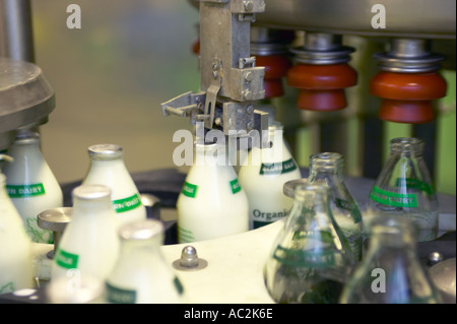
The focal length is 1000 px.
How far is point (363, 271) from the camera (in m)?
0.827
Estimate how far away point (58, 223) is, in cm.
97.5
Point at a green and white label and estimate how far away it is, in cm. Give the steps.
Location: (305, 258)
Endpoints: (273, 255), (334, 260)
Size in pixels = √((334 − 273)² + (260 − 255)²) = 61 px
Actual size ≈ 5.5 cm
Depth = focal length × actual size ÷ size in pixels = 1000 × 5.5 ÷ 61 = 90.2 cm
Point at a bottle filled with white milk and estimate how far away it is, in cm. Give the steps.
Location: (31, 184)
Endpoints: (22, 132), (42, 242)
Size in pixels = √((42 − 22)² + (242 − 132)²) = 112 px
Actual size ≈ 12.3 cm
Depth = focal length × actual size ÷ size in pixels = 1000 × 12.3 ÷ 112 = 109.8 cm
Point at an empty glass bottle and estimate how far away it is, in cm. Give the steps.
Location: (309, 252)
Endpoints: (303, 303), (317, 182)
Size in pixels = √((317 − 303)² + (303 − 182)²) = 122 px
Actual size ≈ 10.9 cm
Depth = focal length × actual size ÷ size in pixels = 1000 × 10.9 ÷ 122 = 89.3 cm
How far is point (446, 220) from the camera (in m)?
1.279
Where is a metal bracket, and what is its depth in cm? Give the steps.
Location: (212, 93)
Endpoints: (206, 127), (218, 59)
Size in pixels = √((218 − 206)² + (127 − 59)²) = 69 px
Actual size ≈ 7.7 cm
Depth = focal length × actual size ÷ size in pixels = 1000 × 7.7 ÷ 69 = 111.6 cm
